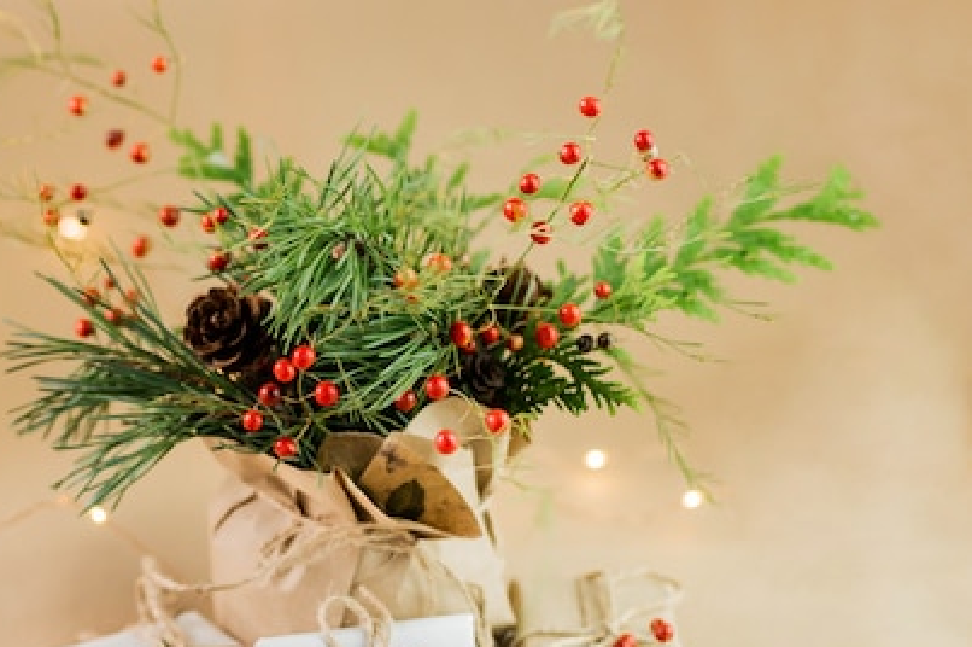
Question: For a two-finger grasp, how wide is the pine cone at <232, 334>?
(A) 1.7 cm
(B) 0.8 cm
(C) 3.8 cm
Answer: C

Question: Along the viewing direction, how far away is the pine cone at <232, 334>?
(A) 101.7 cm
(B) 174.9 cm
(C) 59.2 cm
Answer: A

